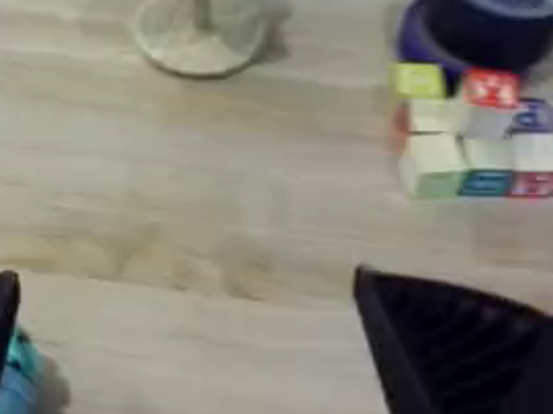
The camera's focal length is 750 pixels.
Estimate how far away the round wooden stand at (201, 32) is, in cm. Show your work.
True size ≈ 10.0 cm
Endpoints: (134, 32), (267, 32)
Size in pixels = 267 − 134 = 133 px
Depth = focal length × true size ÷ size in pixels = 750 × 10.0 ÷ 133 = 56.4 cm
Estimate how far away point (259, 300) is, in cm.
44.8
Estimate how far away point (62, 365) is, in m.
0.427
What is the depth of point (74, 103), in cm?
53.5
